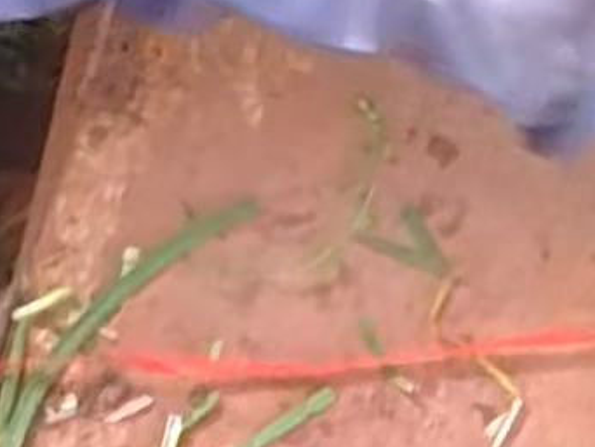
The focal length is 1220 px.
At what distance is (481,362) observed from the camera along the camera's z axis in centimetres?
52.5

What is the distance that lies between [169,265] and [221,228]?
2.9cm

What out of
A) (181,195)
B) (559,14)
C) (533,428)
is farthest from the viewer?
(181,195)

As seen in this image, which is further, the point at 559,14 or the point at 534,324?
the point at 534,324

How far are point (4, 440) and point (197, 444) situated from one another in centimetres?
8.4

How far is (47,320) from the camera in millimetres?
541

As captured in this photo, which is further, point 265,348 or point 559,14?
point 265,348

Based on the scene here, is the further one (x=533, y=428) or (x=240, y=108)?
(x=240, y=108)

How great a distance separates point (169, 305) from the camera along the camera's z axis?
544 mm

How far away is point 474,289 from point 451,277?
1.2 cm

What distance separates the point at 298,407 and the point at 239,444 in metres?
0.030

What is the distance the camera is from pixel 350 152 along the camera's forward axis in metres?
0.567

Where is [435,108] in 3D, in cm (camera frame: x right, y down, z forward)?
(6.4, -5.3, 56.6)

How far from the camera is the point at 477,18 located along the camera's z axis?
1.099 ft

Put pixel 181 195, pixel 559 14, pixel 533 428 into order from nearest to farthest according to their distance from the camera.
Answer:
pixel 559 14, pixel 533 428, pixel 181 195

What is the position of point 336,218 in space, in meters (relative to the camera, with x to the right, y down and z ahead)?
(0.018, -0.002, 0.556)

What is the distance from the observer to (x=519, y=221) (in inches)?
21.79

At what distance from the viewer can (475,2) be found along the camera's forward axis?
1.091ft

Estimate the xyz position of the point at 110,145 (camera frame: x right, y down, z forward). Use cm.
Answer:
(-8.6, -3.6, 57.8)

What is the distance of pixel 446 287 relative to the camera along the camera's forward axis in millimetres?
543

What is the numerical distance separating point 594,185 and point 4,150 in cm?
45.4

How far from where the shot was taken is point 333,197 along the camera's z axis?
22.01 inches
